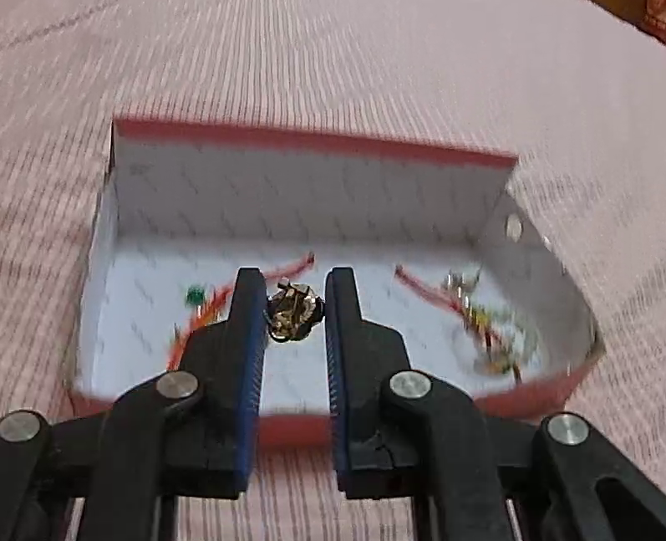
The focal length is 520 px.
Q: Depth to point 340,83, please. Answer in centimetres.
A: Roughly 52.7 centimetres from the viewpoint.
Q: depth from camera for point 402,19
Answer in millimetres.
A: Its depth is about 739 millimetres.
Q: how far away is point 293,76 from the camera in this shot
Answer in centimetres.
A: It's about 51.6 centimetres away.
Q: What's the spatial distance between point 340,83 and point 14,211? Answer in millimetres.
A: I get 365 millimetres.
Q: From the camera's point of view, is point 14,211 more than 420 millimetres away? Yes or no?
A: no
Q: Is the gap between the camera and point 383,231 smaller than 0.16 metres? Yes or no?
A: no
